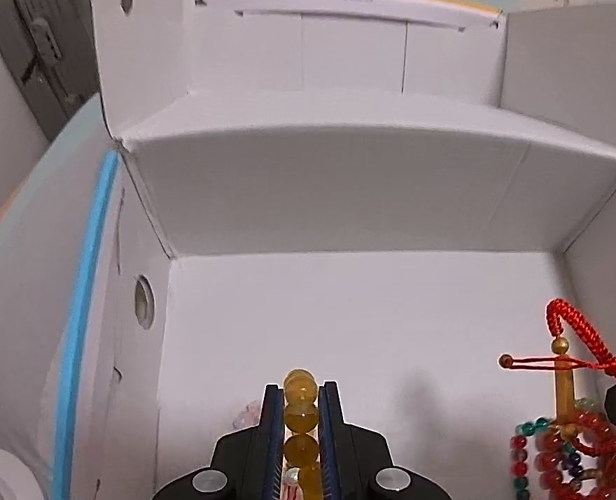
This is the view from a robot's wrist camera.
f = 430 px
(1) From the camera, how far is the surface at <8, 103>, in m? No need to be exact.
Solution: 0.62 m
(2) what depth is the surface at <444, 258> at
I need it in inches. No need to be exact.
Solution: 13 in
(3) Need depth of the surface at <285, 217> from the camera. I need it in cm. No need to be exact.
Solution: 28 cm
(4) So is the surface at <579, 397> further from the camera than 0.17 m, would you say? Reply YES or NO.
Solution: YES
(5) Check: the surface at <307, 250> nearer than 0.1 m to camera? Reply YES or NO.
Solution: NO
